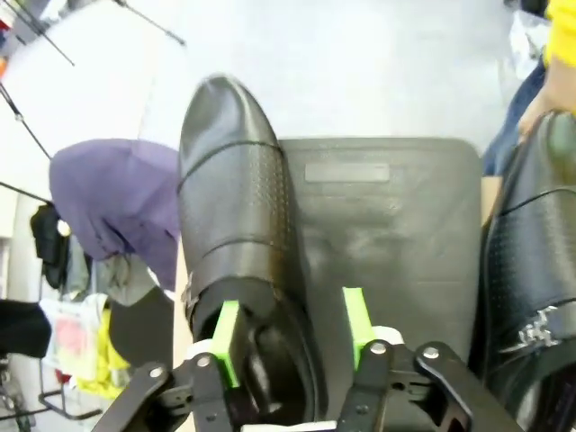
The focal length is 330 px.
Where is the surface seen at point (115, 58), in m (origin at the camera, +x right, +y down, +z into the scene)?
(-1.162, -1.073, 1.764)

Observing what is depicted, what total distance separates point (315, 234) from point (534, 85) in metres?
0.546

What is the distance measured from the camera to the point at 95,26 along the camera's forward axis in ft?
6.422

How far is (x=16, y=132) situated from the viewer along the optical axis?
1.862 meters

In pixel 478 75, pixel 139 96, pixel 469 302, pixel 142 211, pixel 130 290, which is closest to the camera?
pixel 469 302

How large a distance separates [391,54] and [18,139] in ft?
8.638

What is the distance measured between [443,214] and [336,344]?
128mm

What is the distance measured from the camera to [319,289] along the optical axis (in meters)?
0.243

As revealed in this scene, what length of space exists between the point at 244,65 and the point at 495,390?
64.02 inches

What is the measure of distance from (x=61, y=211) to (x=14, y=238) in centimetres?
174.6

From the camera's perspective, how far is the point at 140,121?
1.568 metres

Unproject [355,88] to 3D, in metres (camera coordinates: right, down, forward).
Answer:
(0.279, -0.570, 1.318)

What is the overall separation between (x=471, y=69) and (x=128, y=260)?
156.4cm

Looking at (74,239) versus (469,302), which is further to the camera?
(74,239)

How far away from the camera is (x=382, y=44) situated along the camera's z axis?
1.352 m

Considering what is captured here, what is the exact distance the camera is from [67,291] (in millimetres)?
1310

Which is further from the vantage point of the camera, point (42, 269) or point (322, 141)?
point (42, 269)

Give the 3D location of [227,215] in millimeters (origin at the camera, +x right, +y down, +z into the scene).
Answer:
(-40, -3, 202)

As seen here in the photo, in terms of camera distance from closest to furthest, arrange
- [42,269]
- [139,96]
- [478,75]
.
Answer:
[478,75] → [42,269] → [139,96]

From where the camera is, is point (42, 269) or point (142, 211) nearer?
point (142, 211)

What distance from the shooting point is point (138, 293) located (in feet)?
3.001

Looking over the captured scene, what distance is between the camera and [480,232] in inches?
8.55

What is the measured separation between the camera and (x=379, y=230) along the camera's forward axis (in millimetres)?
232
